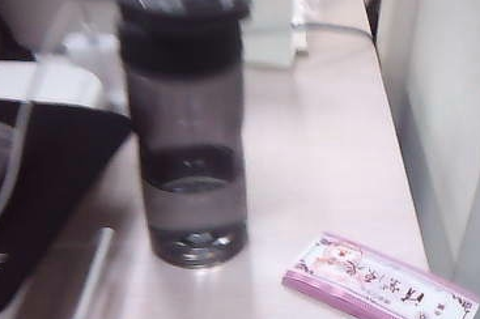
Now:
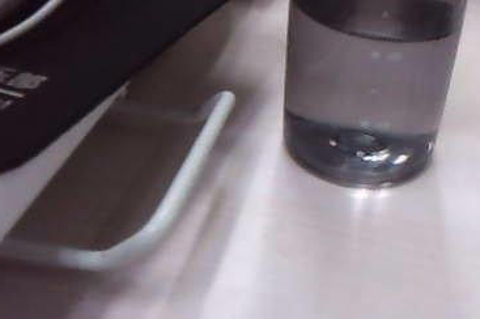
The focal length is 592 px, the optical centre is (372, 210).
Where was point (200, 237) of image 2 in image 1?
[104, 318]
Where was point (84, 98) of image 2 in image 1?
[27, 259]
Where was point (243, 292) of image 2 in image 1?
out of view
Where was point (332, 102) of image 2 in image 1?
[174, 224]
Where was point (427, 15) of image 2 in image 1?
[219, 171]
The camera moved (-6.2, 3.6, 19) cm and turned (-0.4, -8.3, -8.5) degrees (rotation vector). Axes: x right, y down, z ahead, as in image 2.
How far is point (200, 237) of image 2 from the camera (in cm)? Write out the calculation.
In image 1: (104, 318)
Lens distortion: small
Without the rotation = (104, 318) rotated by (0.4, 8.3, 8.5) degrees = (190, 276)
Parallax in y = 276 - 237 = 39 px
Pixels from centre = 276 - 210 = 66 px
Depth = (focal length * move down - pixels from centre * move ahead) / parallax = (592 * 3.6 - 66 * 19) / 39 = (2131.2 - 1254) / 39 = 877.2 / 39 = 22.5 cm
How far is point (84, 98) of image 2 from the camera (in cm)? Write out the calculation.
In image 1: (27, 259)
Lens distortion: small
Without the rotation = (27, 259) rotated by (0.4, 8.3, 8.5) degrees = (131, 210)
Parallax in y = 210 - 98 = 112 px
Pixels from centre = 210 - 210 = 0 px
Depth = (focal length * move down - pixels from centre * move ahead) / parallax = (592 * 3.6 - 0 * 19) / 112 = (2131.2 - 0) / 112 = 2131.2 / 112 = 19.0 cm
